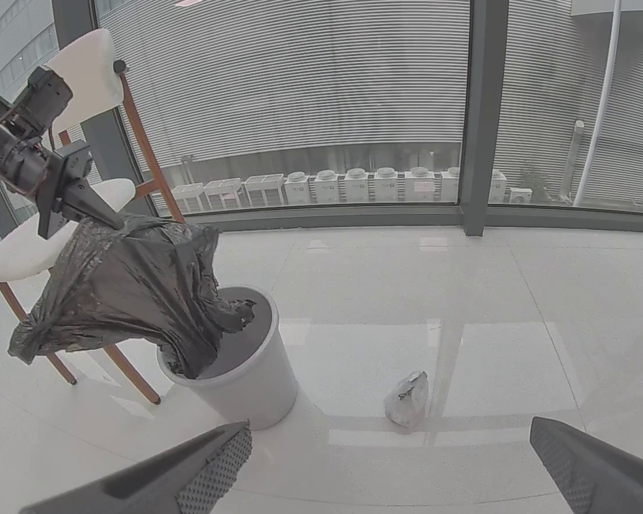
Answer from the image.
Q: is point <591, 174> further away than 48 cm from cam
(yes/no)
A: Yes.
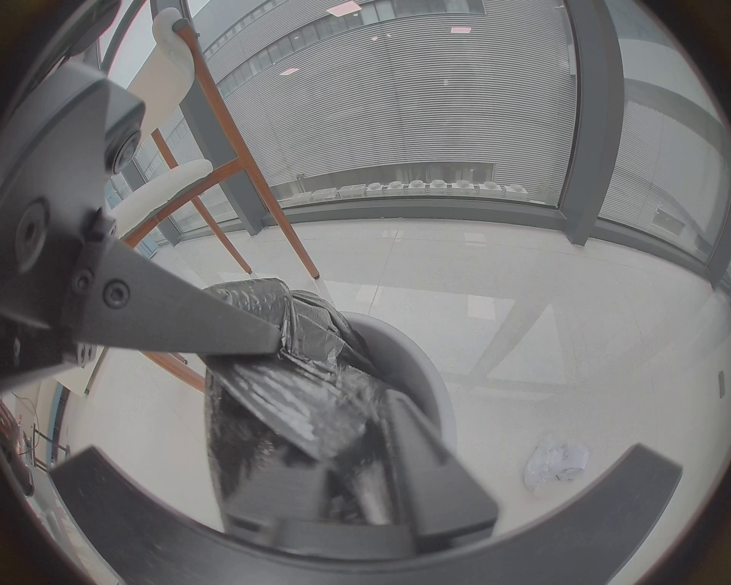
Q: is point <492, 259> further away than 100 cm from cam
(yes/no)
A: No.
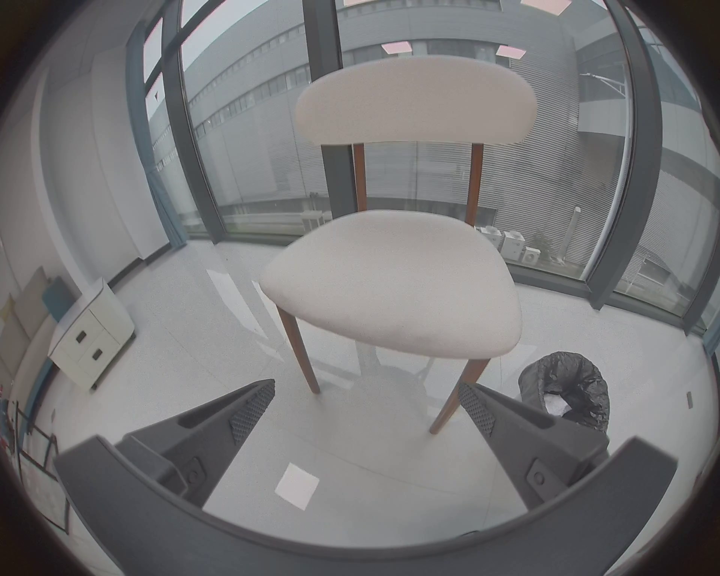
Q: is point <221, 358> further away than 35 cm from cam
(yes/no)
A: Yes.
